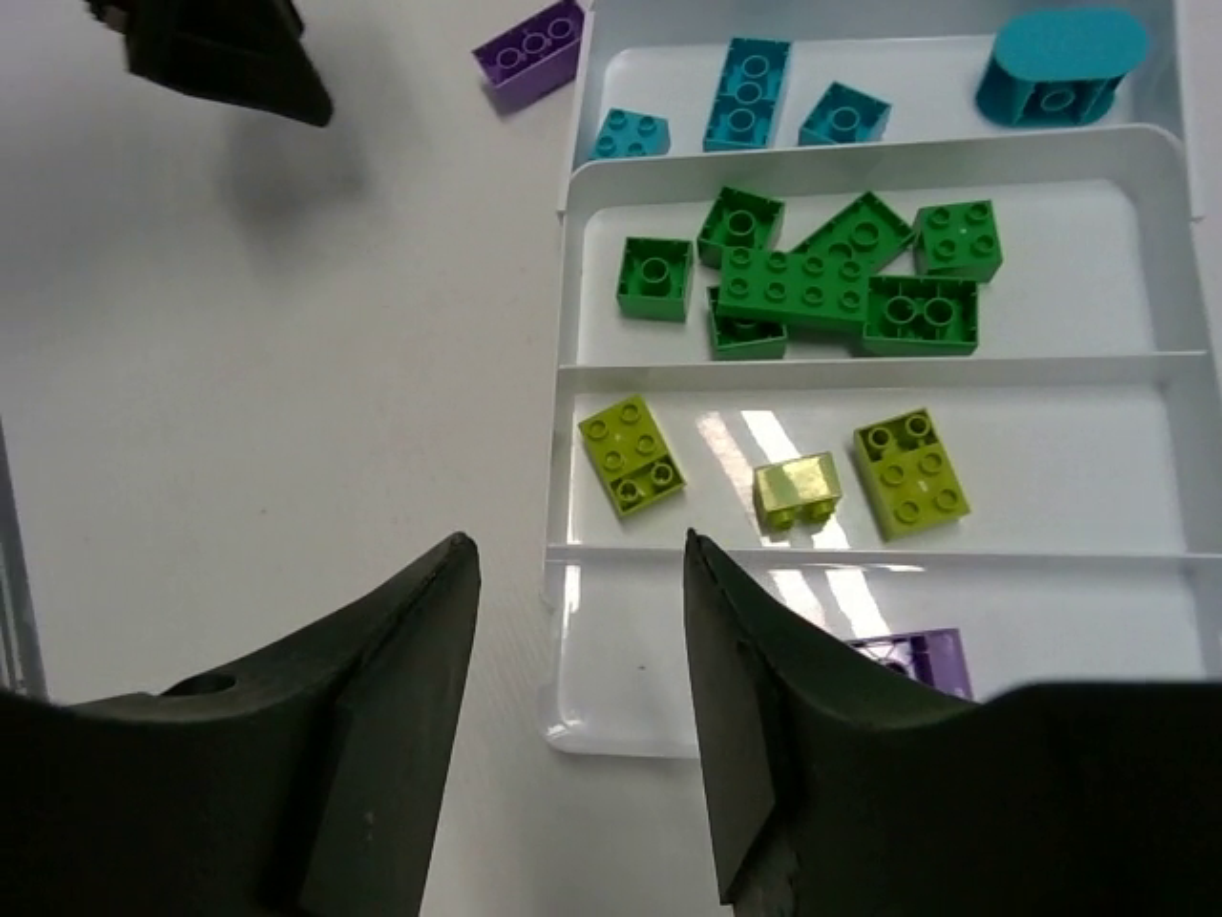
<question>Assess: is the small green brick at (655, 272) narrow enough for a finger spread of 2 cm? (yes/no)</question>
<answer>no</answer>
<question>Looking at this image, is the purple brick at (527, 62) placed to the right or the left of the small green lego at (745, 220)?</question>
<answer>left</answer>
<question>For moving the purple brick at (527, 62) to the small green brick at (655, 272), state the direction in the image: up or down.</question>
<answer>down</answer>
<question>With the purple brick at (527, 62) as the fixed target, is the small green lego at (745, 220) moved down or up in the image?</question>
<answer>up</answer>
